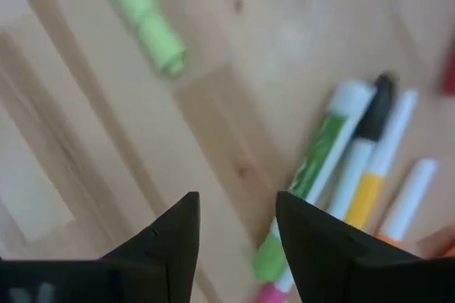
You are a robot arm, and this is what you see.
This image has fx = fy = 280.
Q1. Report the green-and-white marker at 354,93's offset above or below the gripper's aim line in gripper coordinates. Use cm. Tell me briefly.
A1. Shift 3.5 centimeters up.

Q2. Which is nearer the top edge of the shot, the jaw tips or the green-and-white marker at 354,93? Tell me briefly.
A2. The green-and-white marker at 354,93 is closer to the top edge than the jaw tips.

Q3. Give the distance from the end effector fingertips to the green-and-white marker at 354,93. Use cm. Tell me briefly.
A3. The gap is 8.8 centimeters.

